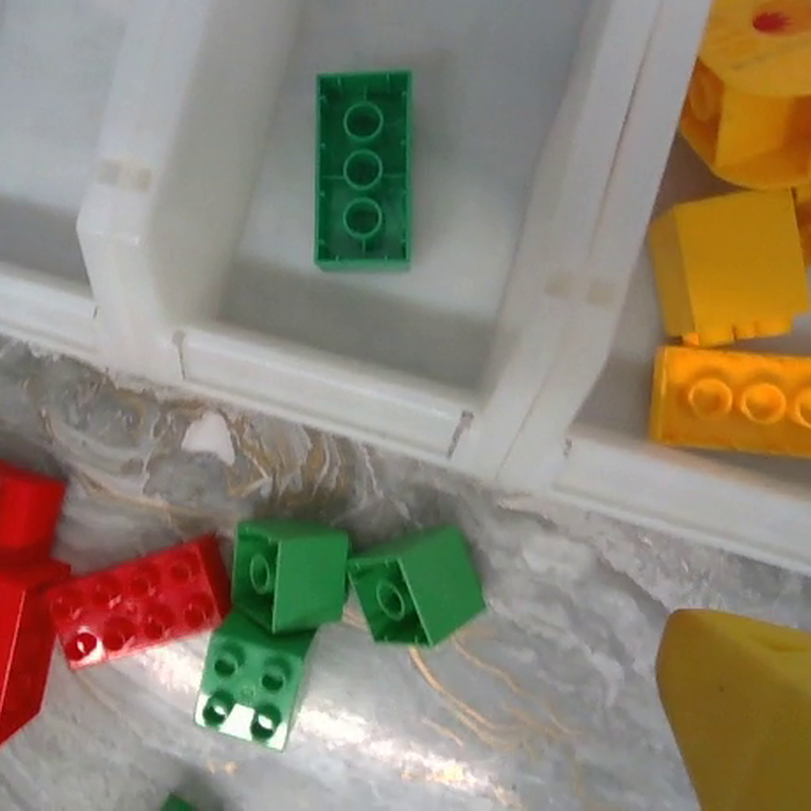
If I want to set a napkin beside the orange lego near (715,398) on the side facing the square green brick near (289,563), which side of the orange lego near (715,398) is that in the image, left or right?
1: left 2: right
1
Which of the square green brick near (289,563) or the orange lego near (715,398) would a wiper moving upward from the image's bottom border reach sooner?
1: the orange lego 2: the square green brick
2
Listing the orange lego near (715,398) and the square green brick near (289,563) by position from left to right, someone accidentally reversed the order. Which ended up last, the orange lego near (715,398) or the square green brick near (289,563)?
1: the square green brick 2: the orange lego
1
